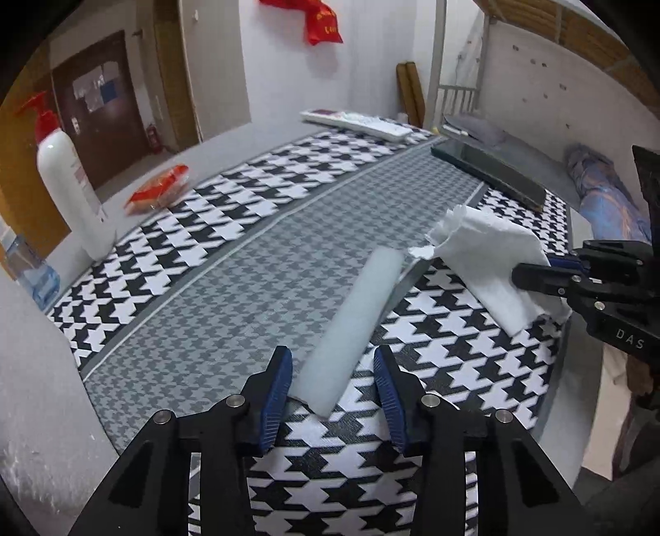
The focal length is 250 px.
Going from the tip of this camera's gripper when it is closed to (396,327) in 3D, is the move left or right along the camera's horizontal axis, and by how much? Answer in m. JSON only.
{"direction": "right", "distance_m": 0.037}

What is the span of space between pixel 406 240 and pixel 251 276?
0.114 m

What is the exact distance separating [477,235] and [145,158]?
12.292 ft

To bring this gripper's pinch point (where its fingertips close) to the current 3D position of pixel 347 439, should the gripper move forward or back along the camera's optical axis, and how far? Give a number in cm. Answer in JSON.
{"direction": "back", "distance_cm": 2.7}

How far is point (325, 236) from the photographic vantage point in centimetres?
18.3

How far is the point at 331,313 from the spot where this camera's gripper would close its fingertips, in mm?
24

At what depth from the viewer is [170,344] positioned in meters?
0.132

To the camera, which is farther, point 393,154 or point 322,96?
point 322,96

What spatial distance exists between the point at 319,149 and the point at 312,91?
1.281 metres

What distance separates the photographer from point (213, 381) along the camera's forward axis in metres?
0.119

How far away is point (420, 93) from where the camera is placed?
5.299 feet

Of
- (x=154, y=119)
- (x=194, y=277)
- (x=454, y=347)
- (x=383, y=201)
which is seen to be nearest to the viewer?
(x=454, y=347)

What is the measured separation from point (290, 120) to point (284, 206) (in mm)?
288

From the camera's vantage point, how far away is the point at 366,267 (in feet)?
0.507

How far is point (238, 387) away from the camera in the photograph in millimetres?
118

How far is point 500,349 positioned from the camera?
0.127 metres

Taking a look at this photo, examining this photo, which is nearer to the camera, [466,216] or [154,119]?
[466,216]

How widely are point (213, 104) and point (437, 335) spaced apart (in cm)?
172.7

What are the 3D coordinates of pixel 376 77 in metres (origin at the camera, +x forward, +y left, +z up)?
(1.372, -0.326, 1.535)

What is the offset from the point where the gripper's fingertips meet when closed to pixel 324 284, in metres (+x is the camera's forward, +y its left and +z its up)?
(0.028, 0.005, 0.036)

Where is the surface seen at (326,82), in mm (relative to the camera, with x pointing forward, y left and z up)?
(1153, 32, 1222)

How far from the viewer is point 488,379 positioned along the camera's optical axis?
11.7 cm

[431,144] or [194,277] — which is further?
[431,144]

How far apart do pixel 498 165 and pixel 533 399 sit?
305 mm

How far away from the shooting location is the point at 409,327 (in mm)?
139

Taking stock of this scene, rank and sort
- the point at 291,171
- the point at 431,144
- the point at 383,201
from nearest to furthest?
the point at 383,201 < the point at 291,171 < the point at 431,144

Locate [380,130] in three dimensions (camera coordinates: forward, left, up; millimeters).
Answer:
(294, -65, 213)
